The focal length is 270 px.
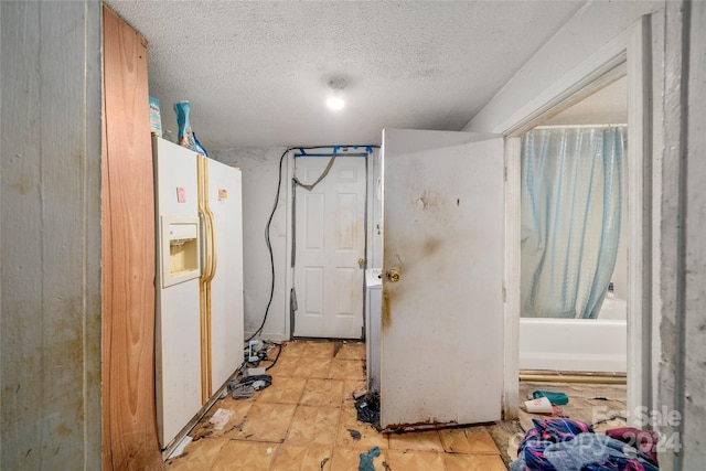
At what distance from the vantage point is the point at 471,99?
1.98 metres

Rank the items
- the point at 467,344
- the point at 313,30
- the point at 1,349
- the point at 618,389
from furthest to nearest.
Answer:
the point at 618,389 > the point at 467,344 > the point at 313,30 > the point at 1,349

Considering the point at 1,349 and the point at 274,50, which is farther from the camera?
the point at 274,50

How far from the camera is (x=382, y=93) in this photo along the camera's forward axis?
73.3 inches

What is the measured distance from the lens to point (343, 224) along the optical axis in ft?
10.4

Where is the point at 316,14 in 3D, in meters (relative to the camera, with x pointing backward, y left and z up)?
(-1.16, 0.16, 0.96)

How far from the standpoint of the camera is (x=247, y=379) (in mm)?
2330

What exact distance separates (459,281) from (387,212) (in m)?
0.67

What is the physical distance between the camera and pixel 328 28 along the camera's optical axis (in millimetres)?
1238

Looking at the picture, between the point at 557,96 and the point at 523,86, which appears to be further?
the point at 523,86

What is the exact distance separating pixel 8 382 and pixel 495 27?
5.98 ft

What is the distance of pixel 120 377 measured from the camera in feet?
4.08

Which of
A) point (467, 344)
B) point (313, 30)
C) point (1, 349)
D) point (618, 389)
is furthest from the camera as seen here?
point (618, 389)

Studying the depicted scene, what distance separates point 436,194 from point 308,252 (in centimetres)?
186

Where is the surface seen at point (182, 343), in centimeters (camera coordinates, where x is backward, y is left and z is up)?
(-163, 104, -66)

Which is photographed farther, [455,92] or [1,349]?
[455,92]

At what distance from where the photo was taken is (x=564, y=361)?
2412mm

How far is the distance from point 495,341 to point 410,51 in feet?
6.08

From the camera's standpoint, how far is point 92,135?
17.4 inches

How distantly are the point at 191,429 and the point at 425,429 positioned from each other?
60.9 inches

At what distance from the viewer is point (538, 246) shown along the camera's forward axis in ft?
8.07

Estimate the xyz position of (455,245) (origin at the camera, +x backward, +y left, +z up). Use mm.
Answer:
(-1790, -684, -67)

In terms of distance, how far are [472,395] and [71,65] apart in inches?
90.4
